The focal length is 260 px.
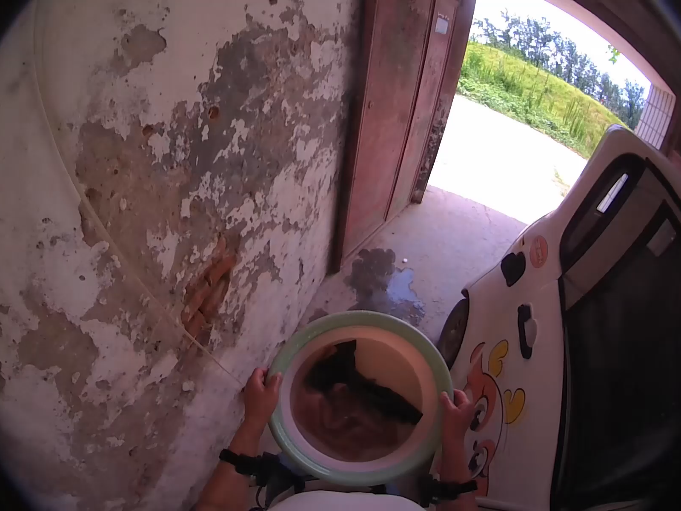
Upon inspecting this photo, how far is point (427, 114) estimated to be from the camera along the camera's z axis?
1.485m

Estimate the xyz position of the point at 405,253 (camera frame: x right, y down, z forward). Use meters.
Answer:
(0.472, -0.013, 1.881)

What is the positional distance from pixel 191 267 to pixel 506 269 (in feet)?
3.250

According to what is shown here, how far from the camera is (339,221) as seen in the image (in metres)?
1.419

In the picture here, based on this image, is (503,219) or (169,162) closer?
(169,162)

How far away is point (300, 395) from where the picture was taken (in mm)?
507

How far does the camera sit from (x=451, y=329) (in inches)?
52.09

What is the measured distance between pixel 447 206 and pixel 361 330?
1.979 meters

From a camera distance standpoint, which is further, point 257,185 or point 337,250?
point 337,250

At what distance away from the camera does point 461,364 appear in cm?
96.9

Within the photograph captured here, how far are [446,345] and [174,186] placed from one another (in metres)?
1.411

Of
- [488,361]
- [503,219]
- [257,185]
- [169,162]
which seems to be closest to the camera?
[169,162]

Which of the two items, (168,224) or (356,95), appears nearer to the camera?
(168,224)

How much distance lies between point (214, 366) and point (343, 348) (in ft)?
1.348

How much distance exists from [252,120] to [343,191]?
0.792m

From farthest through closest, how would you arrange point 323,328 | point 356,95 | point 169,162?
point 356,95 → point 323,328 → point 169,162

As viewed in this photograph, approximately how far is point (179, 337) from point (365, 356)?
1.435ft

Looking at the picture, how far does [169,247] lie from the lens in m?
0.403

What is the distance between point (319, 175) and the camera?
978 mm

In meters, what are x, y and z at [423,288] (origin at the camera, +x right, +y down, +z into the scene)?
(0.551, 0.221, 1.689)

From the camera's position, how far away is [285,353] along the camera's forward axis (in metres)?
0.504

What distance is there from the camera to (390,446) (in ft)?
1.480

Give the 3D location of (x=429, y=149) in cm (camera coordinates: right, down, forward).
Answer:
(68.7, -82.0, 183.5)
